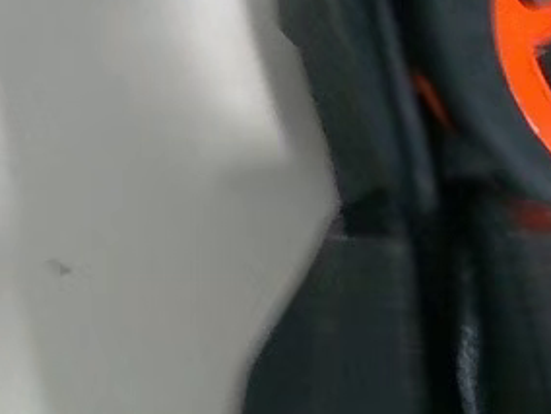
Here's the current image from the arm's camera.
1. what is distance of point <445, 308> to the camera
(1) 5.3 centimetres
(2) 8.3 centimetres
2
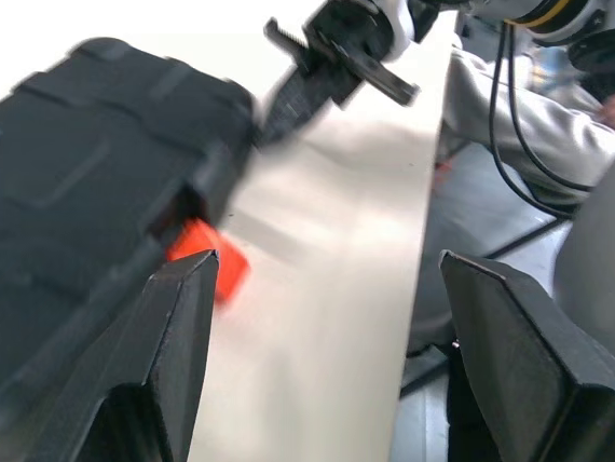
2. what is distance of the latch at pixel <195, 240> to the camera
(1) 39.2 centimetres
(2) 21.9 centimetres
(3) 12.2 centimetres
2
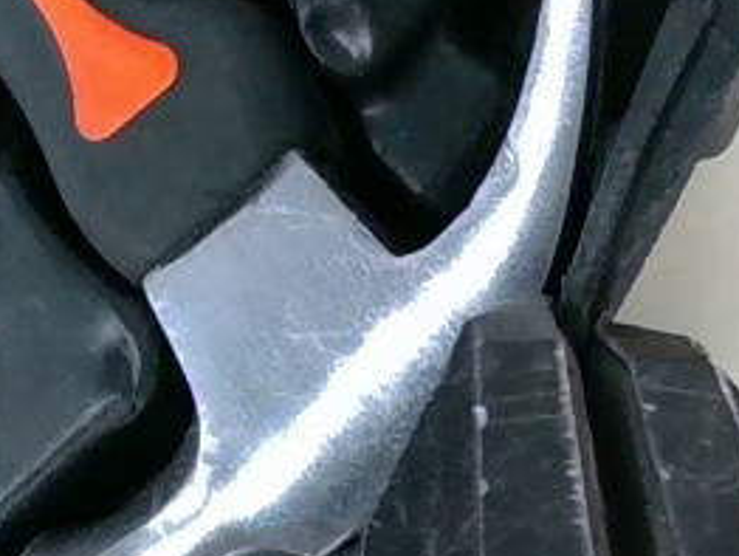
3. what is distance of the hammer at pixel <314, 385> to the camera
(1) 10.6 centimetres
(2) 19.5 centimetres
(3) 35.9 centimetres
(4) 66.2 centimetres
1
